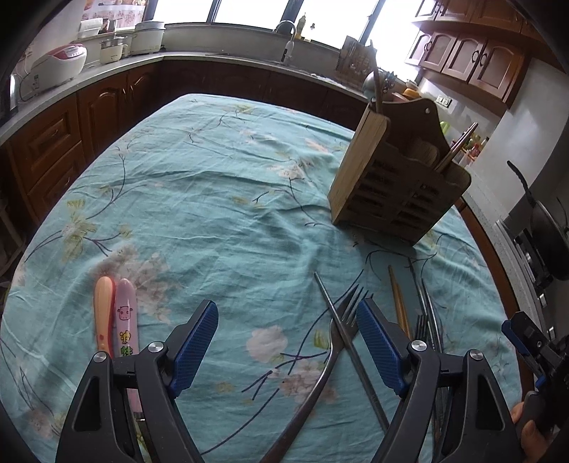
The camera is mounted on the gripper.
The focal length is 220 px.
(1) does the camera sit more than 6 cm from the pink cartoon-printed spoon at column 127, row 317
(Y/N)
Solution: Y
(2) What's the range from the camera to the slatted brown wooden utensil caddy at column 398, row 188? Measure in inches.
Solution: 9.4 in
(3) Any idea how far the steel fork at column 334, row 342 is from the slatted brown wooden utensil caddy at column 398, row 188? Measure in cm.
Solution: 18.8 cm
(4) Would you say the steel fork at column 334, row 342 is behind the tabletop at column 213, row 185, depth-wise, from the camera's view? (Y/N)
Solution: N
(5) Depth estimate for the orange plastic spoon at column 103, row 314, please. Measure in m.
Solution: 0.129 m
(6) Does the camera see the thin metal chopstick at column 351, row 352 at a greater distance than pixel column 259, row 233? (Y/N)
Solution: N
